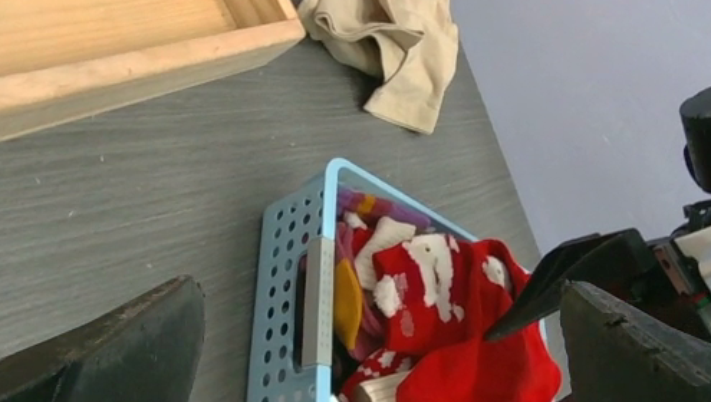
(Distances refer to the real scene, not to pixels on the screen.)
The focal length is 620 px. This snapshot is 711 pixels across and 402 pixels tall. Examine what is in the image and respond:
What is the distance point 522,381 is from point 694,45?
51.8cm

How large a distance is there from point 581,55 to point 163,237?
2.023ft

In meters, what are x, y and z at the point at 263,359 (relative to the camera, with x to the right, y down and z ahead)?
(-0.058, 0.102, 0.399)

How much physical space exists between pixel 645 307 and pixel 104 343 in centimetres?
29.8

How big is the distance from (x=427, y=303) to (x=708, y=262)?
181 millimetres

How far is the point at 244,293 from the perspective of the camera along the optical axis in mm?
429

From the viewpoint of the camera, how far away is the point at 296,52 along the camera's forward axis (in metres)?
0.567

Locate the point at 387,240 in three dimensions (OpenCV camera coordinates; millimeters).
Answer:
(23, 28, 441)

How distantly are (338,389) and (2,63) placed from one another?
26.7 cm

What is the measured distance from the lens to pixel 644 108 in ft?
2.501

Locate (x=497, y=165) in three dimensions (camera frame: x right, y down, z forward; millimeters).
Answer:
(192, -47, 826)

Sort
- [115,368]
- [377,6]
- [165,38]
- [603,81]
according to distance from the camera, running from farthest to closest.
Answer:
1. [603,81]
2. [377,6]
3. [165,38]
4. [115,368]

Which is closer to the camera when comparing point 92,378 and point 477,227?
point 92,378

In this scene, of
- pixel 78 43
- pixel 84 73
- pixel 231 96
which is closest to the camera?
pixel 84 73

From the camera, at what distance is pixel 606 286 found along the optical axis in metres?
0.326

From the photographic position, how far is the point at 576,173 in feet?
2.684

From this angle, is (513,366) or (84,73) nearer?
(84,73)

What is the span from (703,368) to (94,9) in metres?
0.418

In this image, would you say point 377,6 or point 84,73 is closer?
point 84,73

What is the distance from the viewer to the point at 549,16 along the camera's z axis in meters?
0.817

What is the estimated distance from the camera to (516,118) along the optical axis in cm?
85.7

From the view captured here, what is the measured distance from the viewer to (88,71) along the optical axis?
333 millimetres

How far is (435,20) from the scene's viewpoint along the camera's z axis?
0.690 meters
